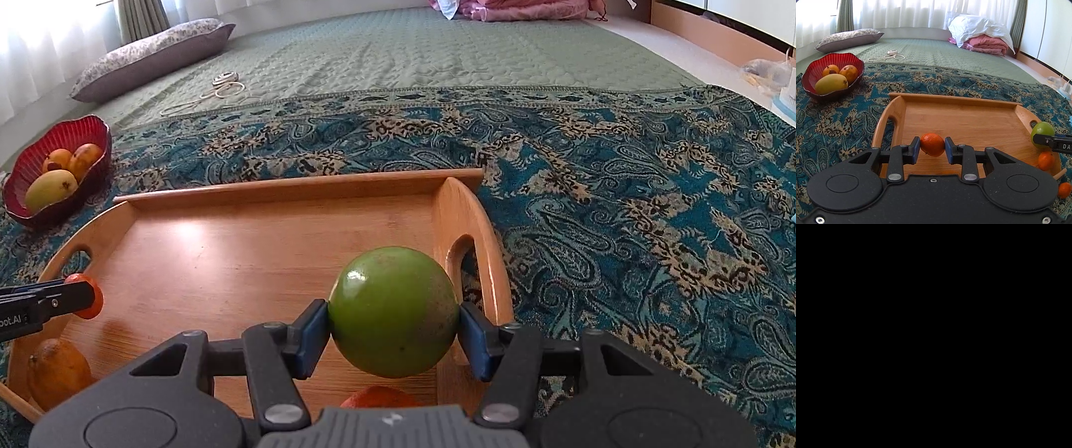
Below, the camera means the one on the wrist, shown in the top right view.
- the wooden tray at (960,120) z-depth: 262 millimetres
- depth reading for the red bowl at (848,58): 358 millimetres
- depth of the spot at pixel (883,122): 188 millimetres
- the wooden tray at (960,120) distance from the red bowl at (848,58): 424 millimetres
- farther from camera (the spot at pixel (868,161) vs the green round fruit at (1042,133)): the green round fruit at (1042,133)
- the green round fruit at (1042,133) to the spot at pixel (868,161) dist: 282 millimetres
